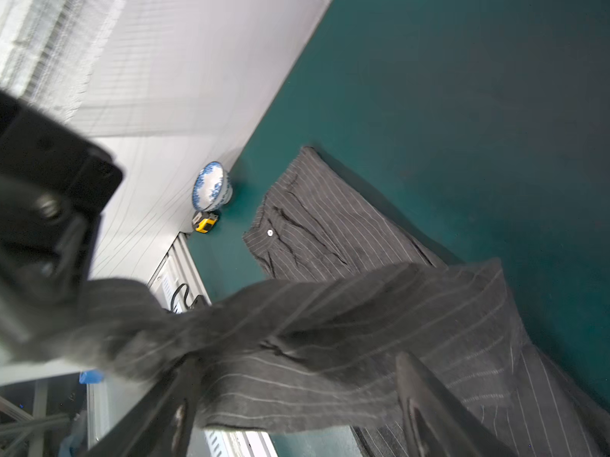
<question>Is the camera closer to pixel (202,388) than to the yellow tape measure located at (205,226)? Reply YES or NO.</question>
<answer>YES</answer>
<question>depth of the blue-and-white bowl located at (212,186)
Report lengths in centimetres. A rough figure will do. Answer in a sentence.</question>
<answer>The blue-and-white bowl located at (212,186) sits 60 cm from the camera.</answer>
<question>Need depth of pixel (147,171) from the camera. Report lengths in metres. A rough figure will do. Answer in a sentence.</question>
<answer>From the lens, pixel (147,171) is about 0.59 m away.</answer>
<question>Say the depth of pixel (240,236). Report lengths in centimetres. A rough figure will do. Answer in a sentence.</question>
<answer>In this image, the depth of pixel (240,236) is roughly 57 cm.</answer>
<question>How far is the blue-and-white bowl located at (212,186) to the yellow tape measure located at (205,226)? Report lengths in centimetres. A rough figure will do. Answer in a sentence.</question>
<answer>The actual distance between the blue-and-white bowl located at (212,186) and the yellow tape measure located at (205,226) is close to 9 cm.</answer>
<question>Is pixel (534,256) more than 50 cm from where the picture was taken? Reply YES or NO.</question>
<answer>NO</answer>
